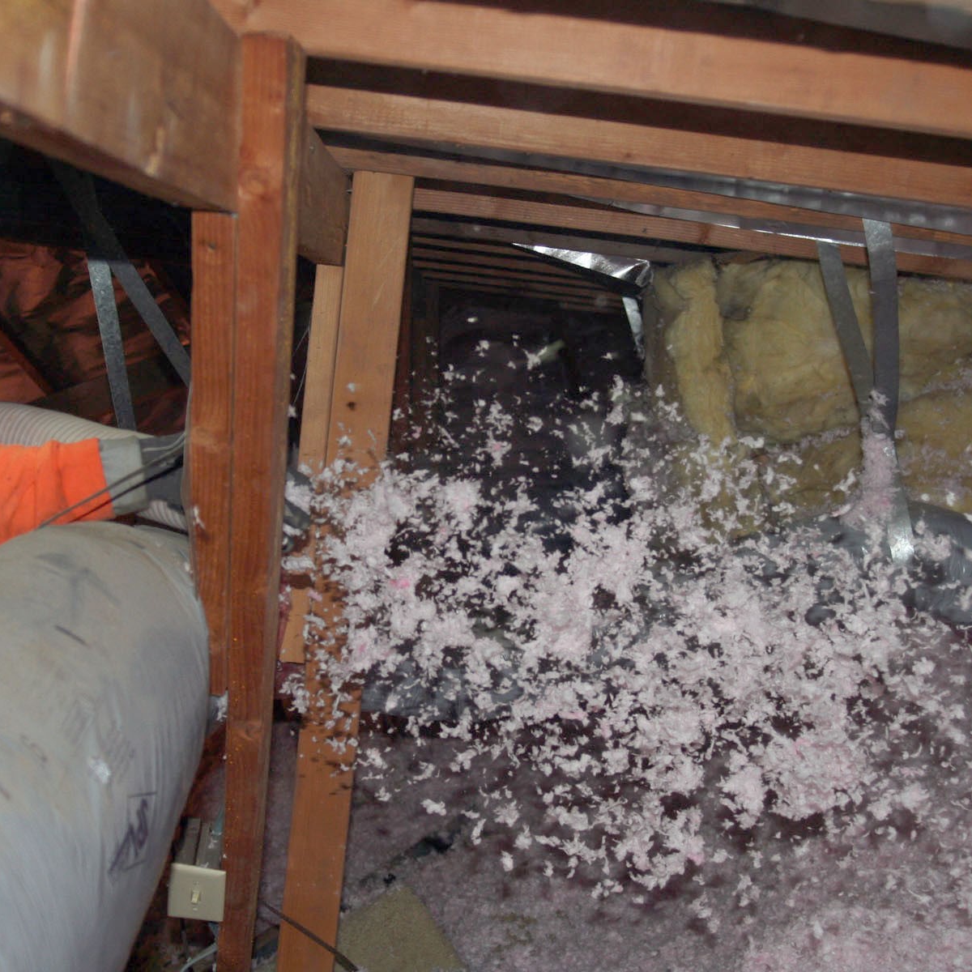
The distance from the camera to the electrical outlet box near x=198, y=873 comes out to 1.24m.
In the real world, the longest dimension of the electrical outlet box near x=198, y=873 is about 0.13m.
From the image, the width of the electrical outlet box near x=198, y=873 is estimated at 0.07m.
